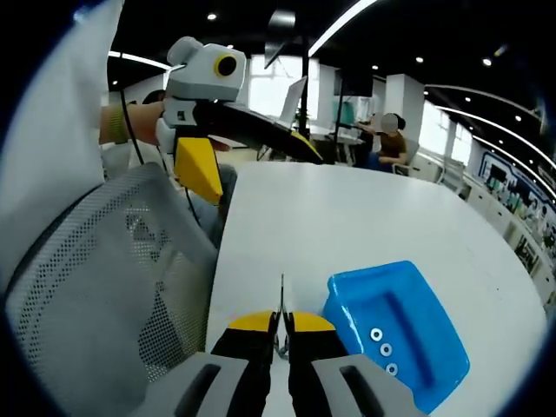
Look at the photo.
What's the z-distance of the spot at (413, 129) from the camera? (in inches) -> 109.3 in
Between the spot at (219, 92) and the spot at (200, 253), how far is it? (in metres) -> 0.197 m
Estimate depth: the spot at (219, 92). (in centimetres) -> 14.6 cm
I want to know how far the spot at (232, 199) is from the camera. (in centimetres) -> 38.6 cm
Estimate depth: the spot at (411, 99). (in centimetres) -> 237.1 cm
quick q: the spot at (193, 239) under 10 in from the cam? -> Yes
